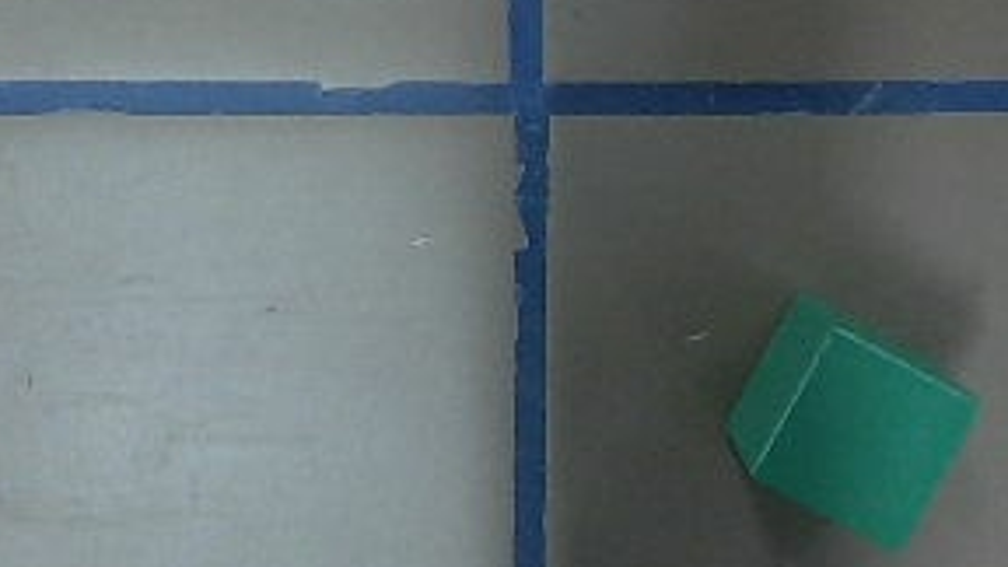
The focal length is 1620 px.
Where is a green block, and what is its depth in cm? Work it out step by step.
Position in the image: (848, 428)
Edge pixels: (753, 371), (943, 476)
Span in the image = sqrt((943 - 753)**2 + (476 - 371)**2) = 217 px
Real span ~ 6.2 cm
Depth = focal length * real span / span in the image = 1620 * 6.2 / 217 = 46.3 cm
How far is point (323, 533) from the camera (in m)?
0.501
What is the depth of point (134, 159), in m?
0.488
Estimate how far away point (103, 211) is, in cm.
48.9
